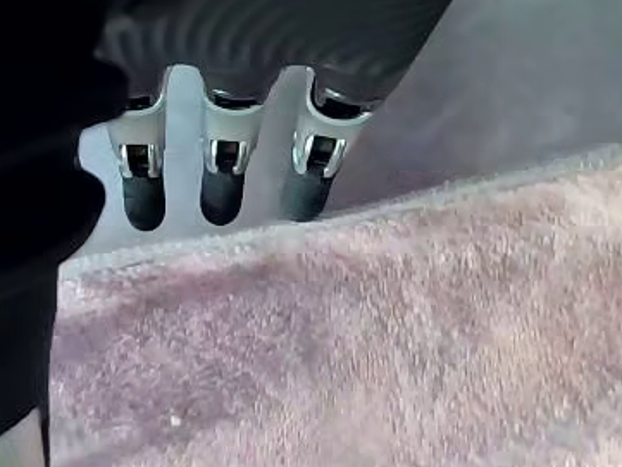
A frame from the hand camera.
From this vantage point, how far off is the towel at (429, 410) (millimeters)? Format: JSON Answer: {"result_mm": 215}
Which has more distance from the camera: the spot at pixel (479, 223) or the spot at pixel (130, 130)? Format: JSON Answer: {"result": "spot at pixel (479, 223)"}
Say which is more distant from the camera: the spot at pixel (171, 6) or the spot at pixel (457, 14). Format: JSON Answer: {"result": "spot at pixel (457, 14)"}
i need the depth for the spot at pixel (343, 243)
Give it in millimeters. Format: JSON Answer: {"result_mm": 212}
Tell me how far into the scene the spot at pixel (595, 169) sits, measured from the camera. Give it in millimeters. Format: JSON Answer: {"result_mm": 227}
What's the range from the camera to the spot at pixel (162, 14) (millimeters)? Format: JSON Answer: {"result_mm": 70}
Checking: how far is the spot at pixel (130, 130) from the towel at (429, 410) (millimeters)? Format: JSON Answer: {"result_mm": 159}
